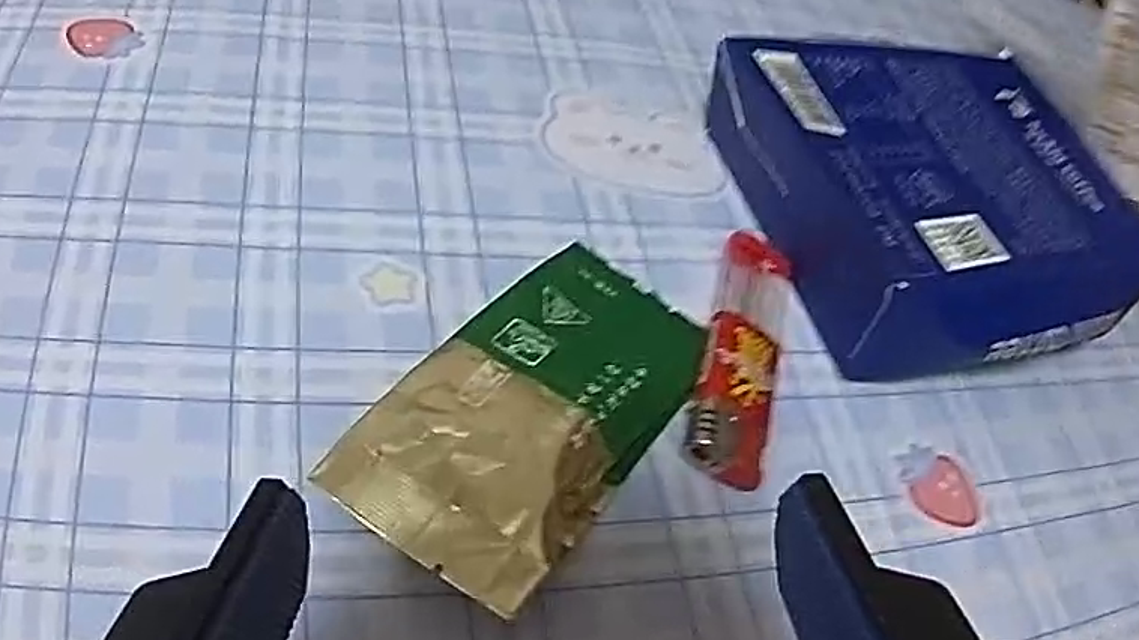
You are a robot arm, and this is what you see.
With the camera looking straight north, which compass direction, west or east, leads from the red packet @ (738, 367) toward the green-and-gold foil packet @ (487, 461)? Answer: west
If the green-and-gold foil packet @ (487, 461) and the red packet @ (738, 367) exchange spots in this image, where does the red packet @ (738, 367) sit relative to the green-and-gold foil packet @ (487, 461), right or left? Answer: left
